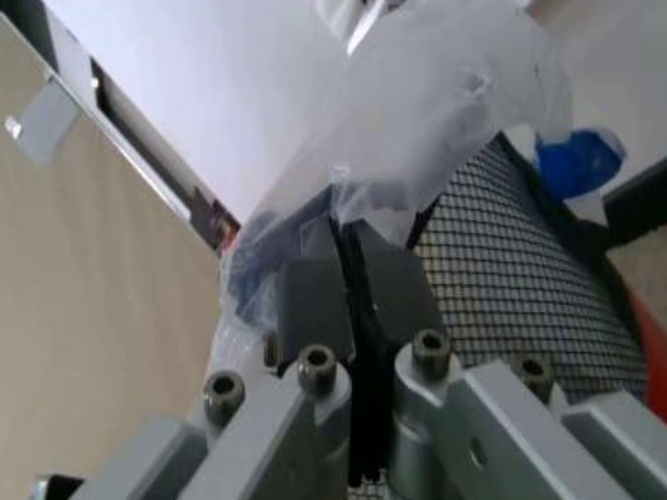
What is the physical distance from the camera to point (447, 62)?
154 millimetres

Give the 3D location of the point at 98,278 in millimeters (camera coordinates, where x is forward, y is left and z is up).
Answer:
(1967, 1054, -98)

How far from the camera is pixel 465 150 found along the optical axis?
148mm

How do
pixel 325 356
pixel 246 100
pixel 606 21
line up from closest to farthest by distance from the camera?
1. pixel 325 356
2. pixel 606 21
3. pixel 246 100

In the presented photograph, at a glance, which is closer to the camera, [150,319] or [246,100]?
[246,100]

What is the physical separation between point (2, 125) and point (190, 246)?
0.924 m

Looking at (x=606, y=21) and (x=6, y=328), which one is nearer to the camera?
(x=606, y=21)

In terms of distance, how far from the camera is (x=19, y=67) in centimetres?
196.4

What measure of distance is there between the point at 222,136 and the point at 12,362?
152.6 cm

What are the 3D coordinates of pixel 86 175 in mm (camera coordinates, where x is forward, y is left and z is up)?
(2011, 1137, 257)

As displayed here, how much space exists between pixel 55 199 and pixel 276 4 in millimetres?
1765

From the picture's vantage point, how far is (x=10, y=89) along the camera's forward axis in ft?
6.352

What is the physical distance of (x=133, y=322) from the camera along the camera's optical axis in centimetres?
200.1

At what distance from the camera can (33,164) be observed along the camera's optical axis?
6.333 ft

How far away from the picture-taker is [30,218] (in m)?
1.895

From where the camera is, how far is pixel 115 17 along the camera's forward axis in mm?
896

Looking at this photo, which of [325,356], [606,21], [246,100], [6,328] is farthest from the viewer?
[6,328]

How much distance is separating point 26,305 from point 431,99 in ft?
7.146

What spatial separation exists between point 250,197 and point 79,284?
53.33 inches

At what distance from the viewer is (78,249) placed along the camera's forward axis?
1.953 metres

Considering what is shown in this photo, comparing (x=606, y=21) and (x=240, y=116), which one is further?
(x=240, y=116)

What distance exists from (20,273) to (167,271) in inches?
24.30

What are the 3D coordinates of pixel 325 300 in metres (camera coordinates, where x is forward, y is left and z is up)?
(0.107, 0.002, -0.009)
